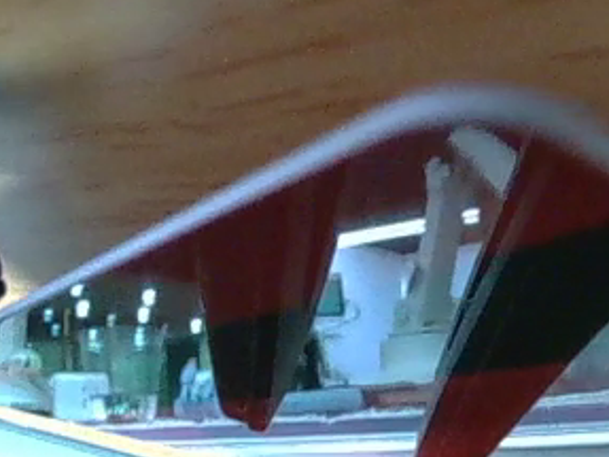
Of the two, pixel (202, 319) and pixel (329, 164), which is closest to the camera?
pixel (329, 164)

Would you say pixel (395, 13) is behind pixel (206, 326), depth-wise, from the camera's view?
no

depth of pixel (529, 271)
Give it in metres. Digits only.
0.050

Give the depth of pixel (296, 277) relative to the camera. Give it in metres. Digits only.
0.063

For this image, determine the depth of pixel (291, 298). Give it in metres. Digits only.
0.066

